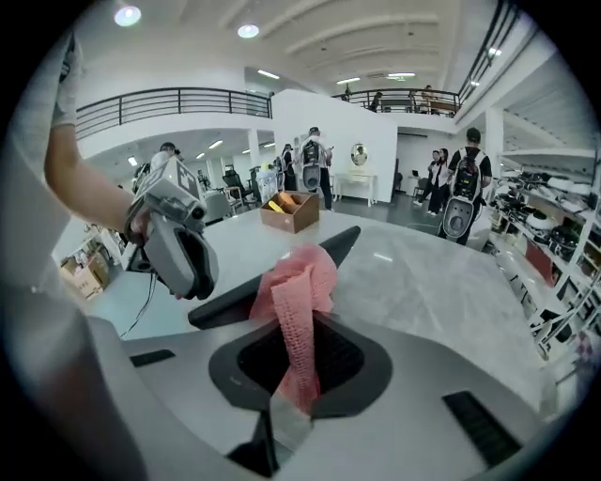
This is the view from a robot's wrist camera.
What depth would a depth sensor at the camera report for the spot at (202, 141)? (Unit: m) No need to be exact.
Approximately 3.2 m
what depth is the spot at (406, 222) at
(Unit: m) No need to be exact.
Approximately 2.5 m
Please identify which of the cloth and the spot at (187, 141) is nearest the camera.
The cloth
